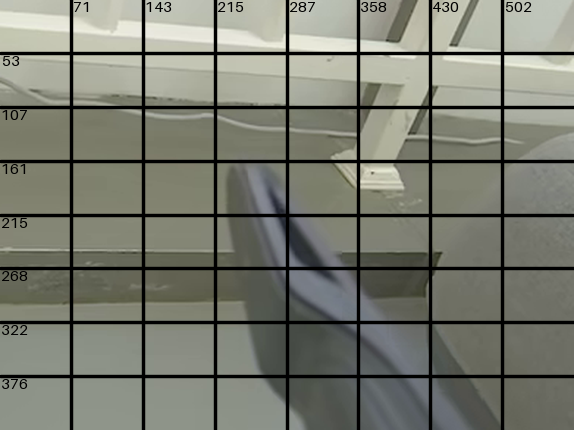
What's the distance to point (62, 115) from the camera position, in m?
0.937 m
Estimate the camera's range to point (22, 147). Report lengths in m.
0.840 m
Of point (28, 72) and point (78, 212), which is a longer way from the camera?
point (28, 72)
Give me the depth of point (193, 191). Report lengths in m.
0.878 m
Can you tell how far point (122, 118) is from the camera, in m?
0.976 m
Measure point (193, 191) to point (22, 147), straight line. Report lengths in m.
0.216 m
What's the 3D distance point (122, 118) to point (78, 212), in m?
0.243 m
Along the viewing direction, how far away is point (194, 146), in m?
0.964 m
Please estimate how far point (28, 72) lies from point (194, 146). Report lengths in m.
0.251 m
